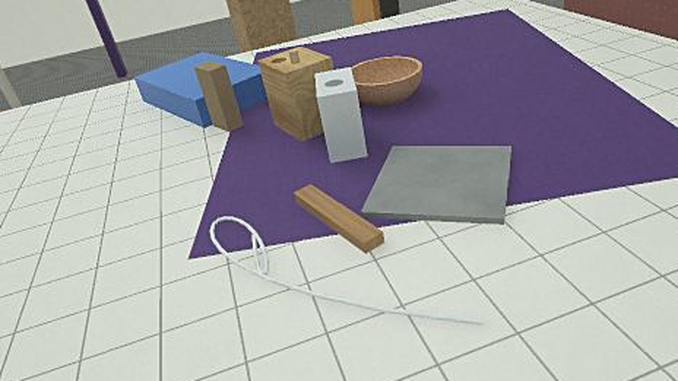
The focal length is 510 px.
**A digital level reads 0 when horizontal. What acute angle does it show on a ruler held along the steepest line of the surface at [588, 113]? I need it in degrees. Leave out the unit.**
0

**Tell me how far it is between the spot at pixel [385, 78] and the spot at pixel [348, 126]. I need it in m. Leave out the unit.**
0.176

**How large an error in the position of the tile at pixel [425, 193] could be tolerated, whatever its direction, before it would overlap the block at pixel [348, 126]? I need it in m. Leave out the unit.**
0.023

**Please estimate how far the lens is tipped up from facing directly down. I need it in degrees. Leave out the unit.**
59

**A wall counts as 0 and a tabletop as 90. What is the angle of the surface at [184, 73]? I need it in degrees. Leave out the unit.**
90

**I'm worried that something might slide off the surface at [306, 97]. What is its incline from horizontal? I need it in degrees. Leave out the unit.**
90

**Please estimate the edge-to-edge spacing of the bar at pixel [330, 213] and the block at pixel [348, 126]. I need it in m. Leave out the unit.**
0.053

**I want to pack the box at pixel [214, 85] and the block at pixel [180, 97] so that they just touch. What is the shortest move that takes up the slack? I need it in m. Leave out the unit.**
0.007

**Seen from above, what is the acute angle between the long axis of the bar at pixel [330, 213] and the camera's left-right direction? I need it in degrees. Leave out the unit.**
55

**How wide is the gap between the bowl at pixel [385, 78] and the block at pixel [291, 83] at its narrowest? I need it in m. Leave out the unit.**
0.027

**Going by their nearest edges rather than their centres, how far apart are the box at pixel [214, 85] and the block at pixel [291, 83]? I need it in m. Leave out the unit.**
0.038

